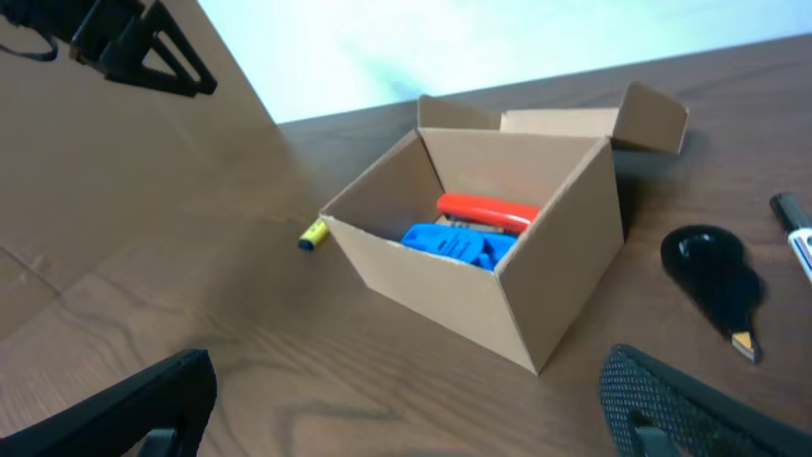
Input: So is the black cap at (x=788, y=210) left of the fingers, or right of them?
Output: Right.
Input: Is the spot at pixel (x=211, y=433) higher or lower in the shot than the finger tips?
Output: Lower.
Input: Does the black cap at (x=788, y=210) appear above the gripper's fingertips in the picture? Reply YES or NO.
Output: YES.
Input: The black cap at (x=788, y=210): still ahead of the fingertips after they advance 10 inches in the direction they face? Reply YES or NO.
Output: NO.
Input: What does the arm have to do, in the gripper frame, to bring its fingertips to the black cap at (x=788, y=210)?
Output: 10.2 inches right, 1.3 inches down, 7.2 inches forward.
